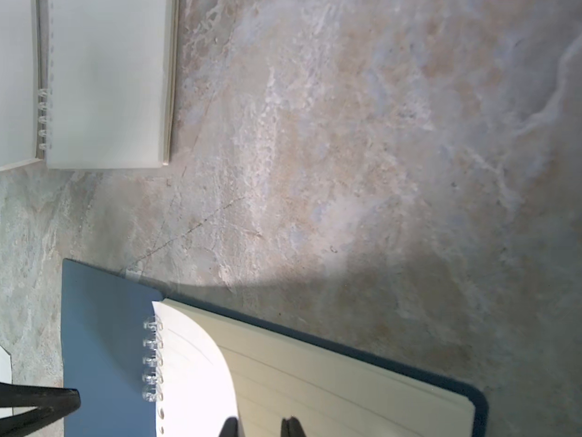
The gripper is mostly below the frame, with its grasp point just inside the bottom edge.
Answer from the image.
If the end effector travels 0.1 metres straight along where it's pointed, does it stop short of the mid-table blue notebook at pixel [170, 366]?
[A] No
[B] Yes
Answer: [A] No
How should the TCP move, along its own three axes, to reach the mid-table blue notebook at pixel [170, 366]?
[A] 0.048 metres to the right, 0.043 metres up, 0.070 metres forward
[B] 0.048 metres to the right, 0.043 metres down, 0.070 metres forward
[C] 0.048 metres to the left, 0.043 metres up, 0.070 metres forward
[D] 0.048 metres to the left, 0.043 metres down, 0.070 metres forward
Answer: [D] 0.048 metres to the left, 0.043 metres down, 0.070 metres forward
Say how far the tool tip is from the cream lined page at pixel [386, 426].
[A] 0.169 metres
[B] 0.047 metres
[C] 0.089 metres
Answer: [B] 0.047 metres
